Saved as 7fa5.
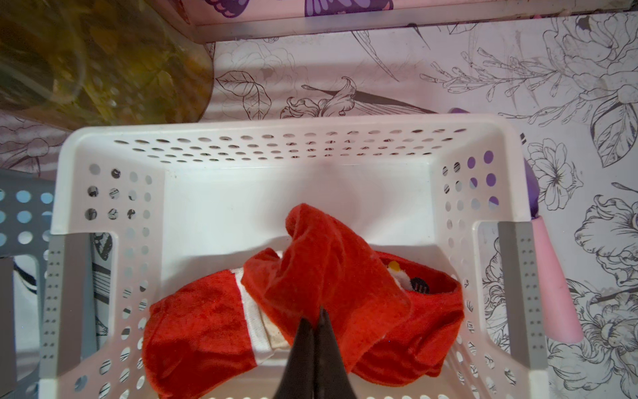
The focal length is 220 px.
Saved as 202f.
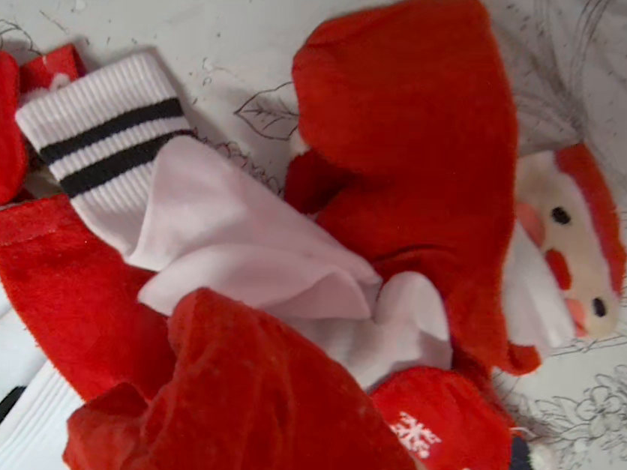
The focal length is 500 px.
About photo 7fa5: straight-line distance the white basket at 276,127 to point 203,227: 13.2 cm.
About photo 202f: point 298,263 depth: 18.9 cm.
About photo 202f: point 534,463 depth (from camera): 24.7 cm.
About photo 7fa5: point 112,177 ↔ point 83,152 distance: 2.5 cm.
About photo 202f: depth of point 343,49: 24.0 cm.
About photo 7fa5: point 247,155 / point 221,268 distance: 10.5 cm.
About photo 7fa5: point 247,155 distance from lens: 19.1 cm.
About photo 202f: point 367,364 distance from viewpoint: 21.0 cm.
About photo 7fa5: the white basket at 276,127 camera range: 14.3 cm.
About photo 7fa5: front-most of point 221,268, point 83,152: Point 83,152.
